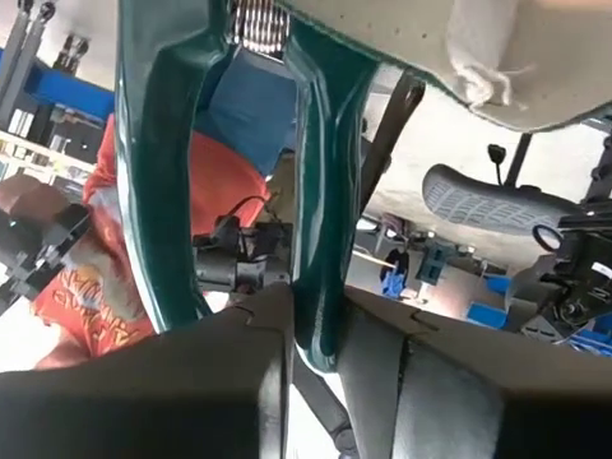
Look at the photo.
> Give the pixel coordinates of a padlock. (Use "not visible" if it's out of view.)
not visible
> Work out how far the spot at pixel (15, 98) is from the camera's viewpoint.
10.7 feet
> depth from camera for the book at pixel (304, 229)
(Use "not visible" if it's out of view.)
not visible
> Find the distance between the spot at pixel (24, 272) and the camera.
1.7 feet
